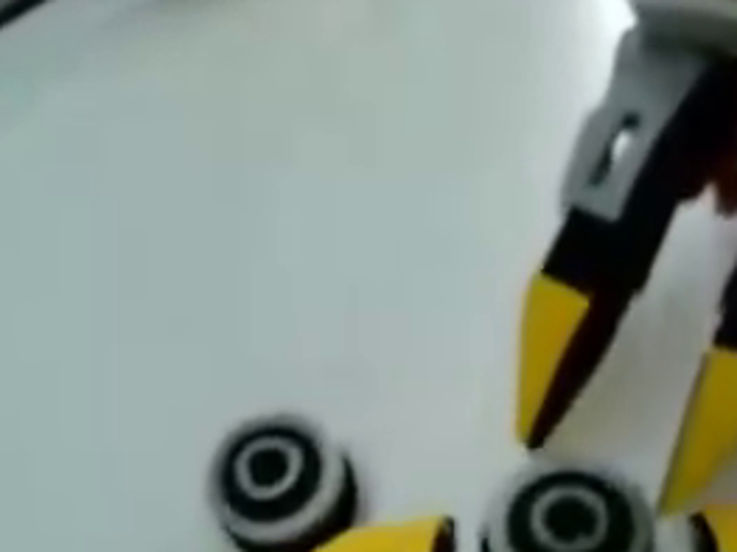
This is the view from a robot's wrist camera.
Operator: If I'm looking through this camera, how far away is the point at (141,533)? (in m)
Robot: I'd say 0.174 meters.
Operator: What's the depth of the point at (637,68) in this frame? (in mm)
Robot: Maybe 159 millimeters.
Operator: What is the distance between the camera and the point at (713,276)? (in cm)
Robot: Maybe 20.6 centimeters.
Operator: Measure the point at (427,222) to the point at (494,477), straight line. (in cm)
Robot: That's roughly 12.6 centimeters.
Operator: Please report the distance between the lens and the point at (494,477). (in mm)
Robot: Roughly 167 millimeters.
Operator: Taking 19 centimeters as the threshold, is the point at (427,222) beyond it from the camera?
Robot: Yes
